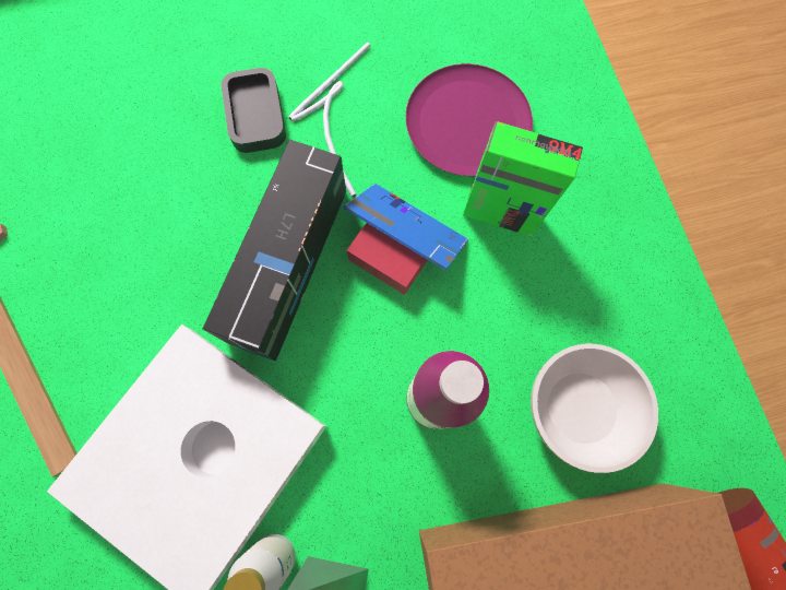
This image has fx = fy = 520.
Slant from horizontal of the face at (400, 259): 0°
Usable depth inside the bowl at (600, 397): 1.4in
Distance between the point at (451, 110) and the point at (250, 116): 9.7in
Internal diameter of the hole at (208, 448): 2.1in
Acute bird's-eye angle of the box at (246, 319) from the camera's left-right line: 70°
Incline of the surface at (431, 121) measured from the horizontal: 0°
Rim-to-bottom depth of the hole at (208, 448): 1.2in
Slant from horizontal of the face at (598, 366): 43°
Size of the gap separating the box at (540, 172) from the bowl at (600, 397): 5.4in
